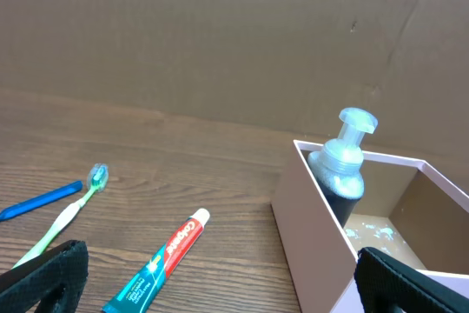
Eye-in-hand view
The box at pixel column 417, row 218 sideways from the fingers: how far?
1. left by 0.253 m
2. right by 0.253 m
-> 2
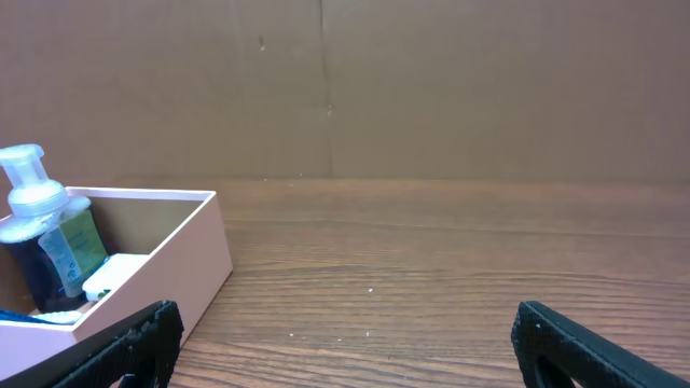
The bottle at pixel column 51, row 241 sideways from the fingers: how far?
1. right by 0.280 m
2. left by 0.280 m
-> 2
